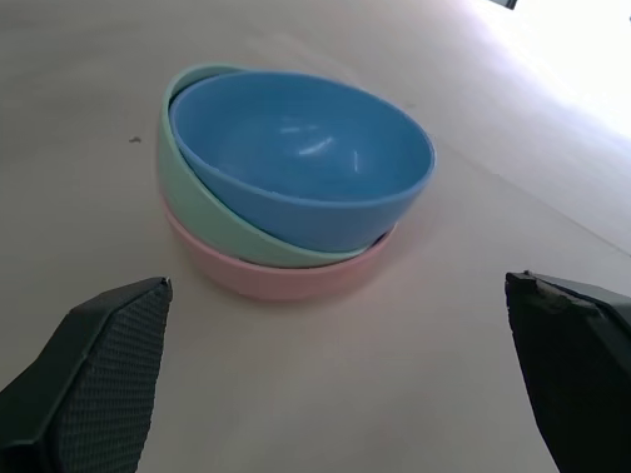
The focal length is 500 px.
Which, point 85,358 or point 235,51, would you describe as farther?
point 235,51

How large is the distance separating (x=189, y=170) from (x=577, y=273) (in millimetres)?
268

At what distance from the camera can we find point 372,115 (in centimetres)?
30.0

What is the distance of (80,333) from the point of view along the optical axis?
7.0 centimetres

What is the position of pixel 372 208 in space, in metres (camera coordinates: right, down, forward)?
(0.024, -0.012, 0.216)

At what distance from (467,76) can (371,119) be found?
0.920 ft

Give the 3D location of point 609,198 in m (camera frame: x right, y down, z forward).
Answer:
(0.241, -0.032, 0.415)

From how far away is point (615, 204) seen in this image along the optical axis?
410 millimetres

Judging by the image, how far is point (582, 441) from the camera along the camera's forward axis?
0.075 metres

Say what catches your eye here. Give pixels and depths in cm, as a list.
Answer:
- green bowl [190, 203]: 22.3 cm
- pink bowl [274, 274]: 23.4 cm

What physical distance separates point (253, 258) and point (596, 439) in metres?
0.171

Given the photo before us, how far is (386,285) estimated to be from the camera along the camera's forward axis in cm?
29.2

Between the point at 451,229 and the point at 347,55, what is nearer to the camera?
the point at 451,229

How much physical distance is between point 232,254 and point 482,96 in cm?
37.2

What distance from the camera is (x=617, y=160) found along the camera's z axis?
463 mm

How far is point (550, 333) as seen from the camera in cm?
8.4

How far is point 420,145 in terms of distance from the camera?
10.73 inches

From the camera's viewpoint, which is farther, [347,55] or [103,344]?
[347,55]
